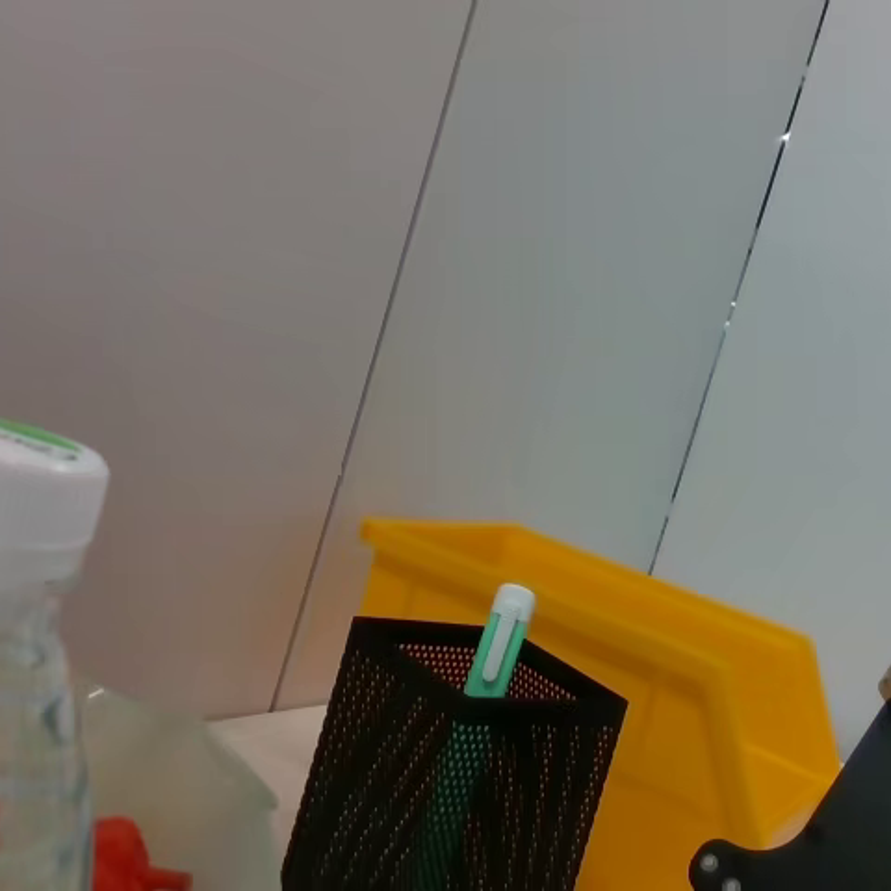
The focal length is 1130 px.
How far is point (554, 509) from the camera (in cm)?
78.3
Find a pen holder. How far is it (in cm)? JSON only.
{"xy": [448, 780], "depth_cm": 34.7}
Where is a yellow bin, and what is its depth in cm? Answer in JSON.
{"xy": [728, 687], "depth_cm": 44.1}
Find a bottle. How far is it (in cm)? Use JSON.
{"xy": [32, 650], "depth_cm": 16.4}
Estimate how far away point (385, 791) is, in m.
0.36
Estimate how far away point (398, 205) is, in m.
0.56
